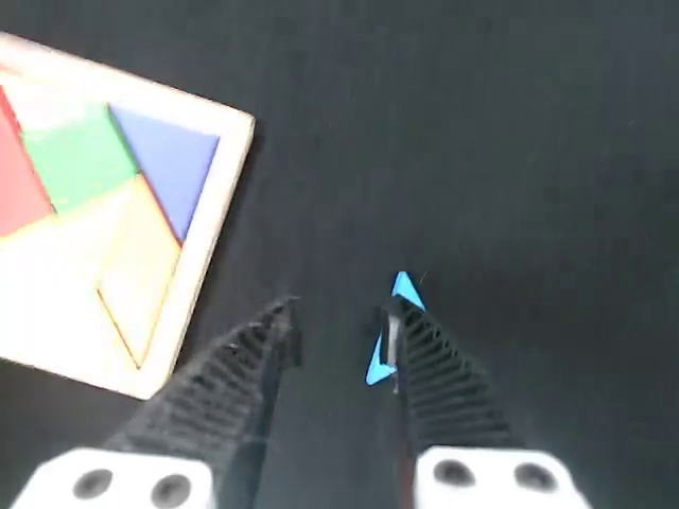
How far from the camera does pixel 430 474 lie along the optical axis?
0.07m

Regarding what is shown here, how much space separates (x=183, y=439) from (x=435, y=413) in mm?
46

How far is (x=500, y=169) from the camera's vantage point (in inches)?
8.26

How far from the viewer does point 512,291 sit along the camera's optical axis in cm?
20.8

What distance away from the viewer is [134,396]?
193 mm

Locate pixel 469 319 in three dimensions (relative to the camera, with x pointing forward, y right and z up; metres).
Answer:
(0.206, 0.058, -0.031)

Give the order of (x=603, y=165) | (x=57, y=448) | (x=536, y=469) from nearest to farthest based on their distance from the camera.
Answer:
1. (x=536, y=469)
2. (x=57, y=448)
3. (x=603, y=165)

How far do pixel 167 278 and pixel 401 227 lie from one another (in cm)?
9.9

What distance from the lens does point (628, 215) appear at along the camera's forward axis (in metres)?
0.21

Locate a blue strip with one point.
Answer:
(379, 372)

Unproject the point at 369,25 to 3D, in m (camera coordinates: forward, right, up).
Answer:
(0.208, 0.016, 0.095)

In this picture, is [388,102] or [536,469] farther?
[388,102]

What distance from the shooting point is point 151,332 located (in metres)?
0.19

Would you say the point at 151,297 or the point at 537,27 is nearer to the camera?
the point at 151,297

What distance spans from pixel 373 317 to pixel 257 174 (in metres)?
0.08

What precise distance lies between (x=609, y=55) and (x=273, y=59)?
0.15 metres

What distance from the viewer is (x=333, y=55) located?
206mm

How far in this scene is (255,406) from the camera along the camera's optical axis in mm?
93
